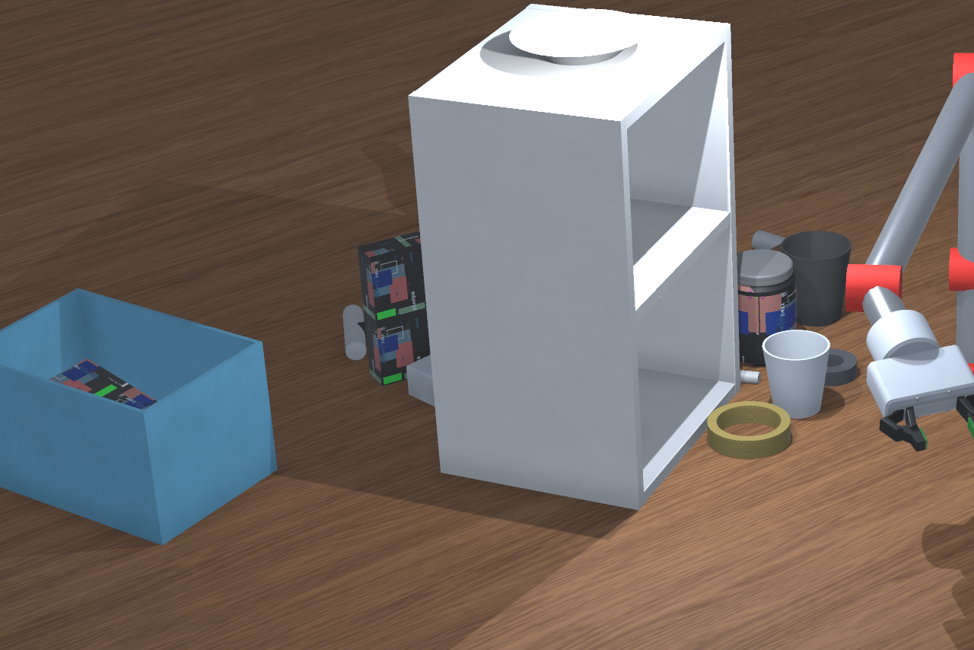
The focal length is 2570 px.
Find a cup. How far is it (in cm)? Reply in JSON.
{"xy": [797, 371], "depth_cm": 303.8}
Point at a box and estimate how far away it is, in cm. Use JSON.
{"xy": [393, 306], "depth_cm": 318.7}
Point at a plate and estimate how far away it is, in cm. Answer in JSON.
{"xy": [578, 35], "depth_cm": 293.4}
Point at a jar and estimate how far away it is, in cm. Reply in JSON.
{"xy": [764, 301], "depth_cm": 315.7}
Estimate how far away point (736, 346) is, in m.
3.119
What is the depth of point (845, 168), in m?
3.744
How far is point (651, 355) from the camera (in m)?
3.175
